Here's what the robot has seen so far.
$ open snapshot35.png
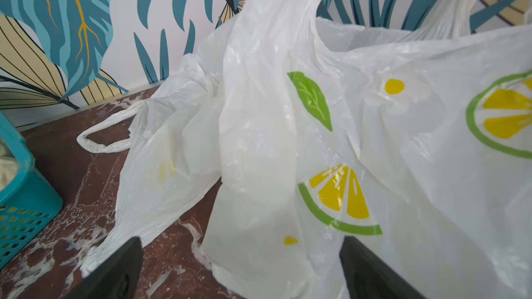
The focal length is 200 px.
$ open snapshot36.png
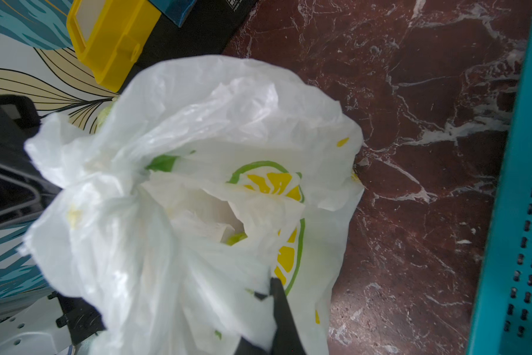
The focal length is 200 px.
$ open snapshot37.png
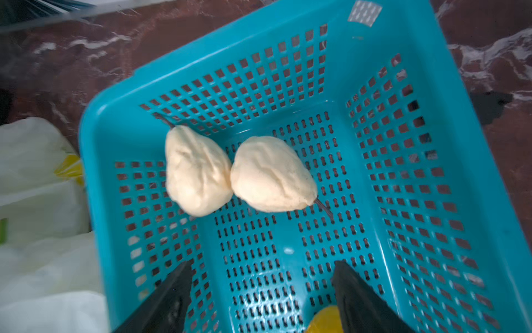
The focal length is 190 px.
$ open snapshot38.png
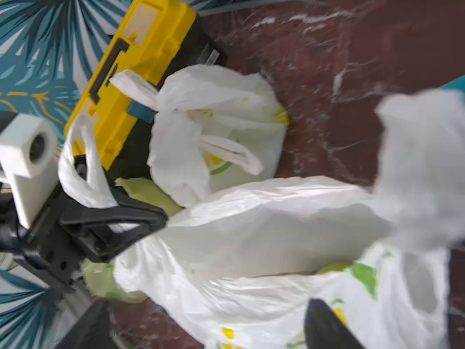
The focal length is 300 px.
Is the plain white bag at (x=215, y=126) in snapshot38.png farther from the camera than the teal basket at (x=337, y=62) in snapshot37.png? Yes.
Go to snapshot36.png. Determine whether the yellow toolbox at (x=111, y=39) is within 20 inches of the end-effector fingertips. Yes.
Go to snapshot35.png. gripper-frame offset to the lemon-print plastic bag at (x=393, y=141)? 4.4 inches right, then 0.6 inches up, then 2.7 inches forward.
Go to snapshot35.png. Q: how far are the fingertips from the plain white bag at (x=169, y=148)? About 4.6 inches.
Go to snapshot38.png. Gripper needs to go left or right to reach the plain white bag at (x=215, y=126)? Right.
